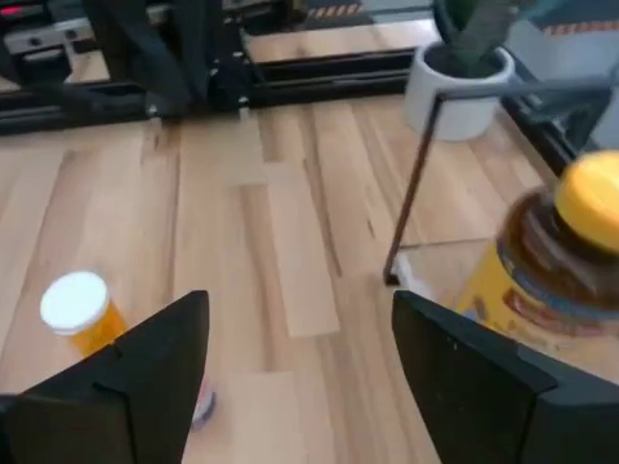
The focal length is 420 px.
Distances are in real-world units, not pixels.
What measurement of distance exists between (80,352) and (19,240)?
152 mm

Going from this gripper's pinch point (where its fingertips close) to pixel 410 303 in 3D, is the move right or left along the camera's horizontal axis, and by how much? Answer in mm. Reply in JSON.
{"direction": "right", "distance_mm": 24}

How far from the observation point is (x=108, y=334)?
29.3 cm

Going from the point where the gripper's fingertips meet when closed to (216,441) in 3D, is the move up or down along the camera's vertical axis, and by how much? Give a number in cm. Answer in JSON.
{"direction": "down", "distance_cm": 12.5}

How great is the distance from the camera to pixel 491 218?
417 mm

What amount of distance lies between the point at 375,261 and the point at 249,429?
17.7 cm

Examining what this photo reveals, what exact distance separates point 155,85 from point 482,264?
0.206 meters

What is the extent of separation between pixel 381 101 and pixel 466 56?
0.128 metres

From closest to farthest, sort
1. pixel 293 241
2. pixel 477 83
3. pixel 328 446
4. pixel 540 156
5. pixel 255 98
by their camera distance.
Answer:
1. pixel 328 446
2. pixel 293 241
3. pixel 477 83
4. pixel 540 156
5. pixel 255 98

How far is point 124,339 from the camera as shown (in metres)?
0.072

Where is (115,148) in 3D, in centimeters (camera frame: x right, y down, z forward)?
(-22.9, -9.8, 47.4)

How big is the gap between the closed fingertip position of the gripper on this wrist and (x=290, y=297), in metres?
0.249

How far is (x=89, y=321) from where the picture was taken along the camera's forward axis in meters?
0.265

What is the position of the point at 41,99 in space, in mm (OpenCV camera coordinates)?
(-340, -168, 499)

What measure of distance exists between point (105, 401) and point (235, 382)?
0.272 m

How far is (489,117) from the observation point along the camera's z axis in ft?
1.600

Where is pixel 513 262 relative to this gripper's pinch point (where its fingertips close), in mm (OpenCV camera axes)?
(98, -5, 102)

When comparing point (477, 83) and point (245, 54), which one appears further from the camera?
point (245, 54)

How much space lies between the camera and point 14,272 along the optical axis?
0.360 m

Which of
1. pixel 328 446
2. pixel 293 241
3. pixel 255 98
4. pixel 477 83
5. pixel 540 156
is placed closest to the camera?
pixel 328 446

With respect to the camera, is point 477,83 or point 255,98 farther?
point 255,98

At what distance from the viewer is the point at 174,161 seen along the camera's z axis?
462 millimetres

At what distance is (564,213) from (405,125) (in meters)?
0.336

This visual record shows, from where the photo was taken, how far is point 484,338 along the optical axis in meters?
0.080

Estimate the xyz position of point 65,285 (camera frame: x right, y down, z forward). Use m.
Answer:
(-0.172, 0.038, 0.278)

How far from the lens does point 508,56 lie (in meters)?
0.455
